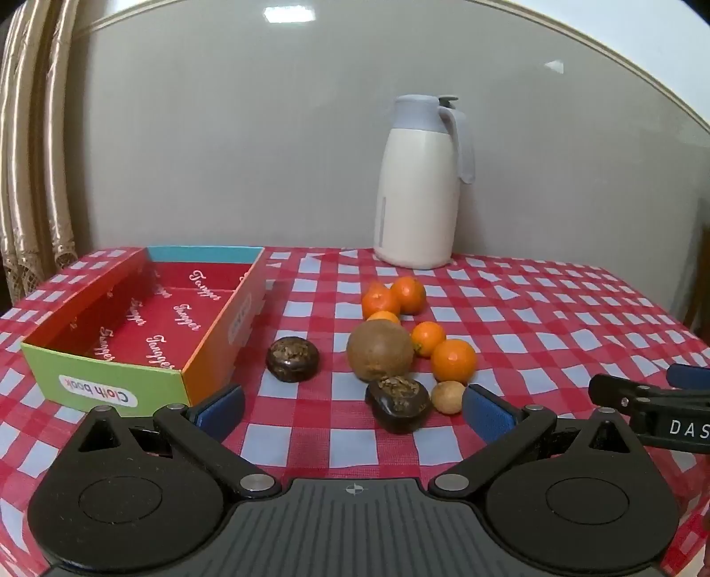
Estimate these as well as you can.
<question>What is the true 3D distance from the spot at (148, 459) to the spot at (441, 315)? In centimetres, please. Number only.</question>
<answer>34.0</answer>
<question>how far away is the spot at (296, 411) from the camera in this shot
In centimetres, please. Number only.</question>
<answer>22.4</answer>
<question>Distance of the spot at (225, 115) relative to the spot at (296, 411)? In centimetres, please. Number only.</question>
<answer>52.8</answer>
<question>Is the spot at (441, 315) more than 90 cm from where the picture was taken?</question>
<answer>Nope</answer>
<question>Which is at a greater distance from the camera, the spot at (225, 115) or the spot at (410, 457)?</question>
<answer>spot at (225, 115)</answer>
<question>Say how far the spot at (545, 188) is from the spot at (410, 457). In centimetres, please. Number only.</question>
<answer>61.3</answer>
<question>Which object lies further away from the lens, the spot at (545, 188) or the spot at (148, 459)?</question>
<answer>spot at (545, 188)</answer>
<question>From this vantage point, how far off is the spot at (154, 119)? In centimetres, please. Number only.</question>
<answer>47.7</answer>
